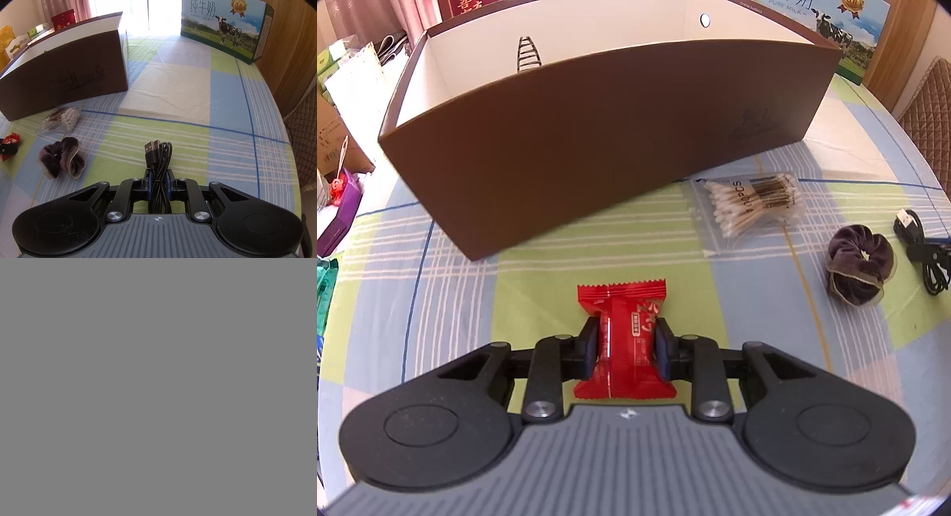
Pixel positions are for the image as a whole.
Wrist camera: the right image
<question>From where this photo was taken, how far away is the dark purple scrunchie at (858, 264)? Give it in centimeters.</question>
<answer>Approximately 15.0 centimetres</answer>
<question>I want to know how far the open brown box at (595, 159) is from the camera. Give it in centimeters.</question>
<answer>Approximately 16.8 centimetres</answer>
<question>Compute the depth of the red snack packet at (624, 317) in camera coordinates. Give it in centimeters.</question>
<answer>Approximately 14.4 centimetres</answer>
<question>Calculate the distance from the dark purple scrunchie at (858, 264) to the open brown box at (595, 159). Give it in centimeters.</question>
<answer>Approximately 18.2 centimetres</answer>
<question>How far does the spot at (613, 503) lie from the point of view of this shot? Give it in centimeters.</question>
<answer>Approximately 3.6 centimetres</answer>
